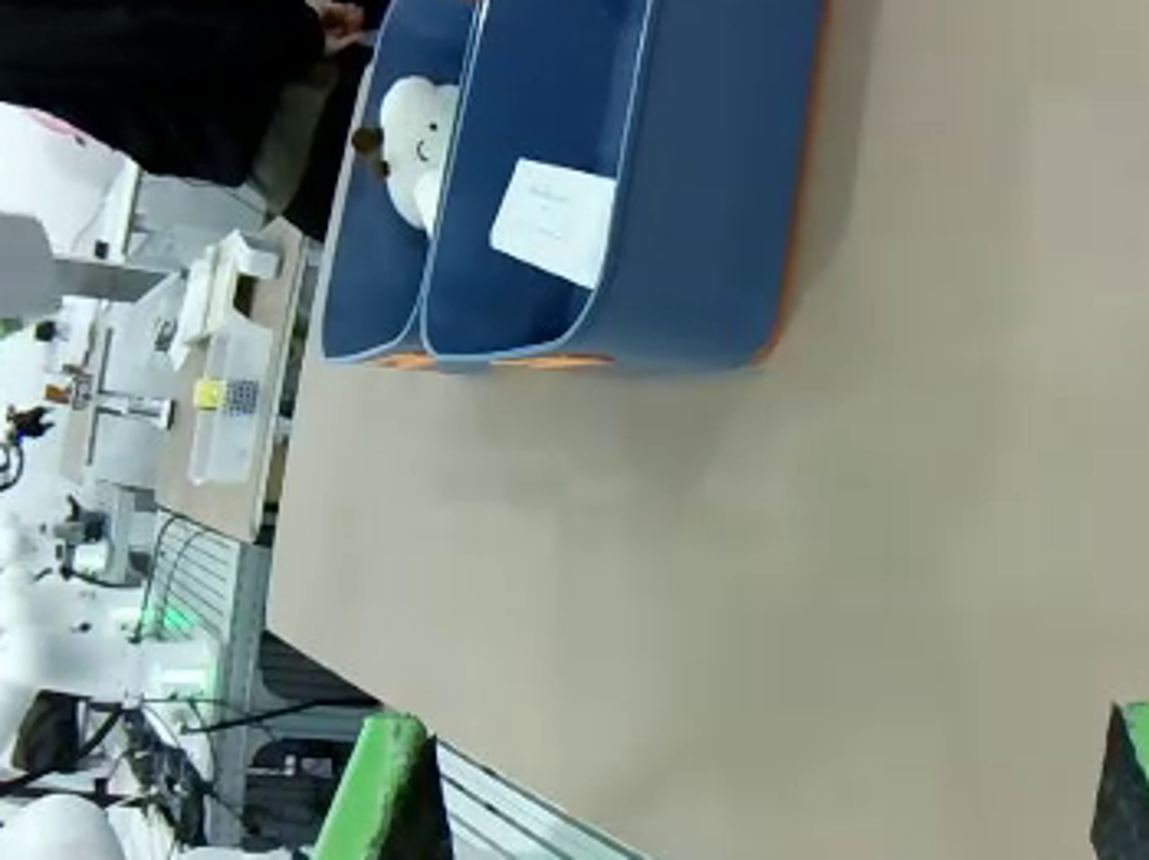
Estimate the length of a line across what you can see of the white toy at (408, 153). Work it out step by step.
Real size: about 9.3 cm
Edge pixels: (397, 212), (424, 80)
Apparent size = sqrt((424 - 397)^2 + (212 - 80)^2) = 135 px
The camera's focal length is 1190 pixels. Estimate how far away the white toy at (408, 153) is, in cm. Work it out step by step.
Depth = focal length * real size / apparent size = 1190 * 9.3 / 135 = 82.0 cm
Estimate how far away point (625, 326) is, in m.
0.487
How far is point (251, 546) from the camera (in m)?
1.769
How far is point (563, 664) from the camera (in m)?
0.630
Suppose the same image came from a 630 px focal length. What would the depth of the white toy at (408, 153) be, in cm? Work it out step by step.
Depth = focal length * real size / apparent size = 630 * 9.3 / 135 = 43.4 cm
